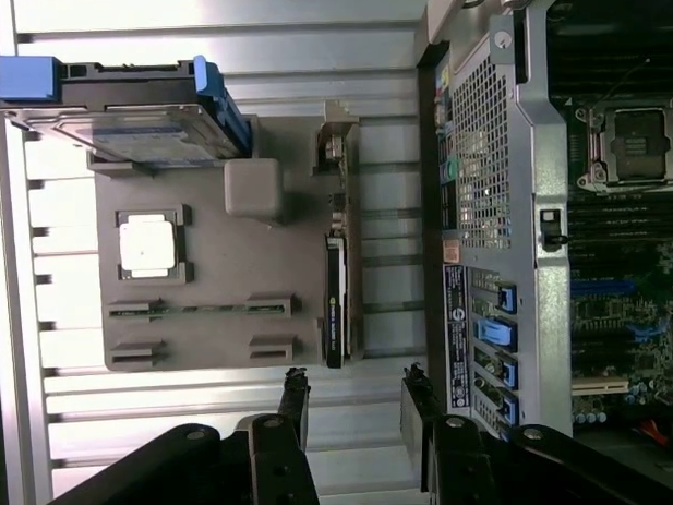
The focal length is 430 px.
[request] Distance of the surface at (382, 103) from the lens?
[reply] 36.5 cm
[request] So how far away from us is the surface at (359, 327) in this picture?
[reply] 36.5 cm
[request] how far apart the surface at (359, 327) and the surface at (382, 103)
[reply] 19.1 cm
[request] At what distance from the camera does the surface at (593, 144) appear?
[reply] 34.9 cm
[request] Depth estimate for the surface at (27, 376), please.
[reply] 35.6 cm
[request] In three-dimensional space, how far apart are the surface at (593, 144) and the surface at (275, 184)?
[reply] 27.9 cm
